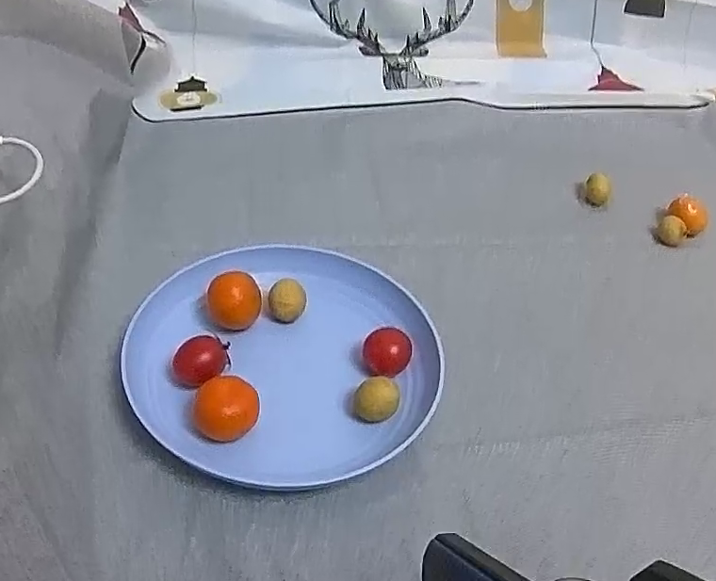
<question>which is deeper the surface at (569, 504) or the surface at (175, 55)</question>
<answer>the surface at (175, 55)</answer>
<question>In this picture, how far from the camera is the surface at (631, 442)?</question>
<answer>42.5 centimeters</answer>
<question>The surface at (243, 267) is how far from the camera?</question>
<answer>48.3 centimeters</answer>
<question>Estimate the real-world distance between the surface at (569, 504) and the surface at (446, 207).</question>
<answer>27.7 centimeters</answer>
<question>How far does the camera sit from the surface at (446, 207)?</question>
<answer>58.4 centimeters</answer>
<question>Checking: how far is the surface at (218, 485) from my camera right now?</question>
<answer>37.0 centimeters</answer>
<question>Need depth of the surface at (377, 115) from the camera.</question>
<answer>68.0 centimeters</answer>
